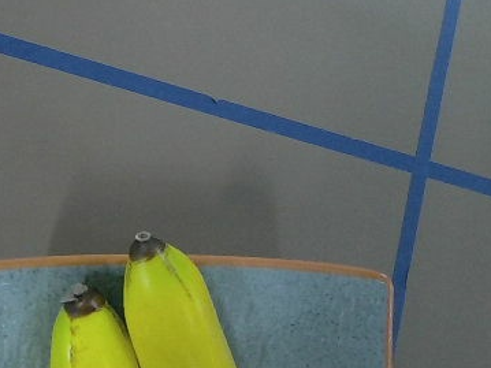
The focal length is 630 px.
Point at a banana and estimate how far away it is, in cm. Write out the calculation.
Location: (175, 331)
Endpoints: (134, 349), (217, 320)
Size in pixels = sqrt((217 - 134)^2 + (349 - 320)^2) = 88 px
True size ≈ 3.7 cm
Distance = focal length * true size / size in pixels = 630 * 3.7 / 88 = 26.5 cm
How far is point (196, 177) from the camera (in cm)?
35.1
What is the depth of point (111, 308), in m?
0.271
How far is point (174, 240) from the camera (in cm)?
34.5
